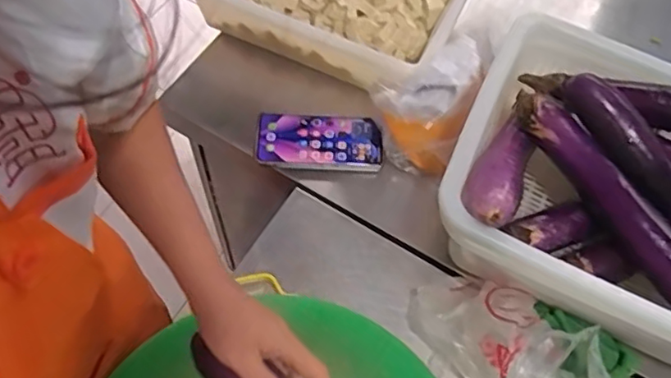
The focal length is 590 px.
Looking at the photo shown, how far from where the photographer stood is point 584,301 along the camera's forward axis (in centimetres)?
54.6

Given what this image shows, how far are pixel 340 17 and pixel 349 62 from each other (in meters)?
0.09

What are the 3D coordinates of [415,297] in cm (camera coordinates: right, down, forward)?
(8.9, 12.0, 65.3)

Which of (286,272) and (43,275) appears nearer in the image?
(43,275)

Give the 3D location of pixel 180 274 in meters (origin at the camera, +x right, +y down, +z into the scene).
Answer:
(-0.127, 0.070, 0.482)

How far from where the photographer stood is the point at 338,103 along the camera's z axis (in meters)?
0.83

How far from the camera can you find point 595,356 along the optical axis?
50.8 centimetres

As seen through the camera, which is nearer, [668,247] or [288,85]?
[668,247]

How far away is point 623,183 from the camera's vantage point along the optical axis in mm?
611

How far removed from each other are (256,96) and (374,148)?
8.87 inches

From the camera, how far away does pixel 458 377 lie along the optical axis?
0.62m

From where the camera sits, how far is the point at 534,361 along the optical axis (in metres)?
0.55

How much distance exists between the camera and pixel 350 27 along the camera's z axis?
804mm

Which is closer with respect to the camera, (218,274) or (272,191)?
(218,274)

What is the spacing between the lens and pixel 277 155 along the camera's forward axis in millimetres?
740

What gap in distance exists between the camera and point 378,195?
724 millimetres

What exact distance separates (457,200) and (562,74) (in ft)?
0.84

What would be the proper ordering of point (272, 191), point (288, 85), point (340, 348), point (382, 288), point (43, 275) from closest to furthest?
point (43, 275) → point (340, 348) → point (382, 288) → point (288, 85) → point (272, 191)

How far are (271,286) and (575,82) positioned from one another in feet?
1.31

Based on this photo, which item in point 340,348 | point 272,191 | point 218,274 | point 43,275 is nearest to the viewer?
point 43,275

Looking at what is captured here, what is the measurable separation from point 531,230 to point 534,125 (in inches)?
4.62

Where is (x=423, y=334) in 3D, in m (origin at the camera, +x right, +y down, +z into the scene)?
(0.096, 0.159, 0.641)

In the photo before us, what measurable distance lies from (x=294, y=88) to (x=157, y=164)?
0.41 metres
